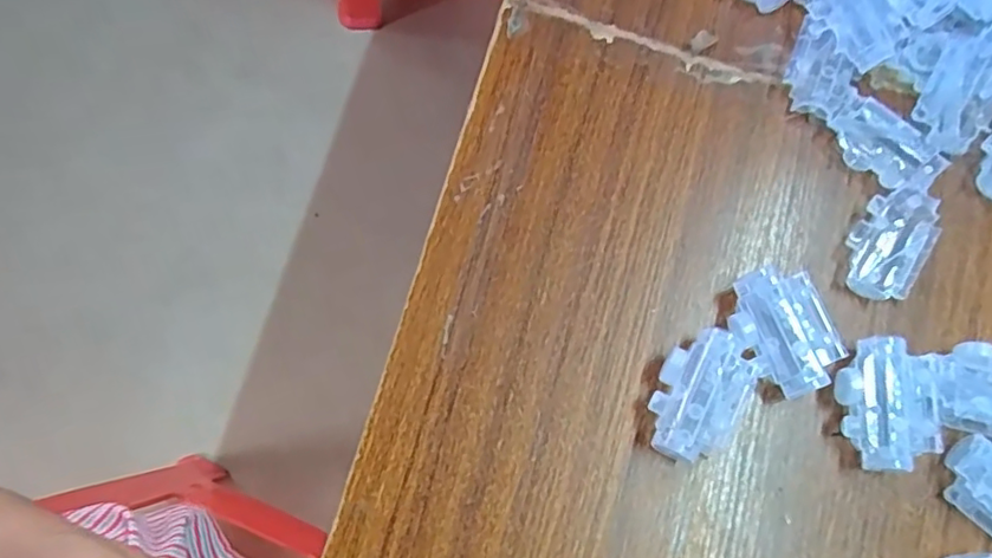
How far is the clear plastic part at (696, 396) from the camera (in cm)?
34.0
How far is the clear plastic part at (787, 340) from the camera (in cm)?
34.8
